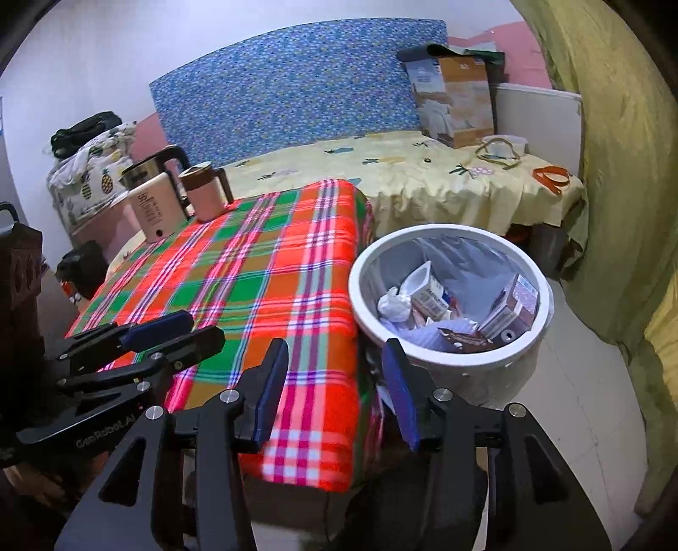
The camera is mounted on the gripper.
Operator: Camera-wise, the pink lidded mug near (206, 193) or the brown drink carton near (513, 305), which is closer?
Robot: the brown drink carton
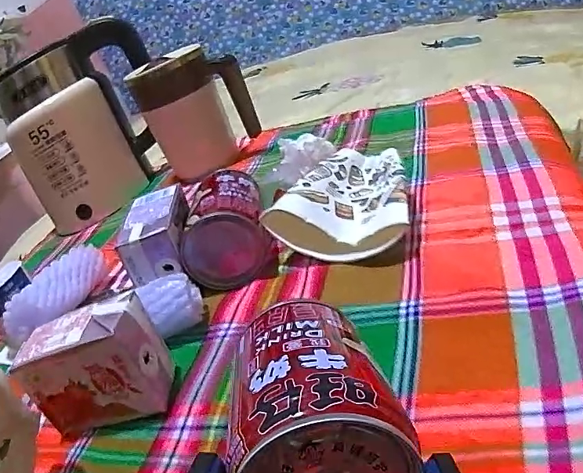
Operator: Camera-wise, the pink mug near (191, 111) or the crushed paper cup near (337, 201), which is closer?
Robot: the crushed paper cup
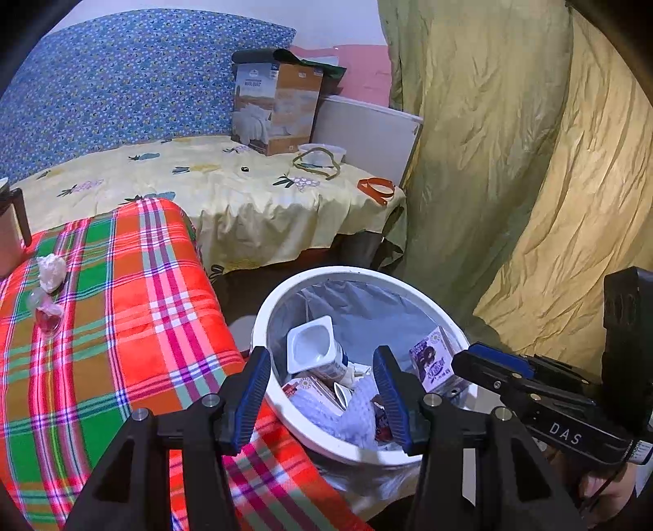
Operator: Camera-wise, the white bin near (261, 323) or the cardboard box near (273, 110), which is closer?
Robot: the white bin
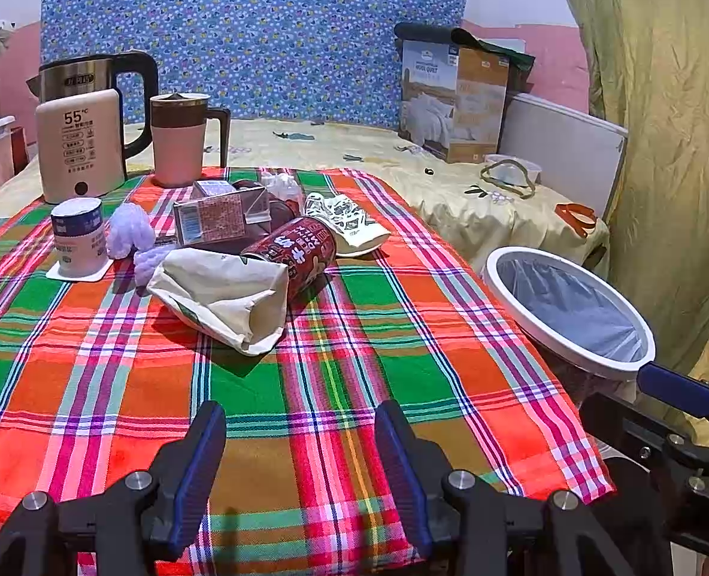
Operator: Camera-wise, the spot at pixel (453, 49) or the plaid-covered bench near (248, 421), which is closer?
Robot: the plaid-covered bench near (248, 421)
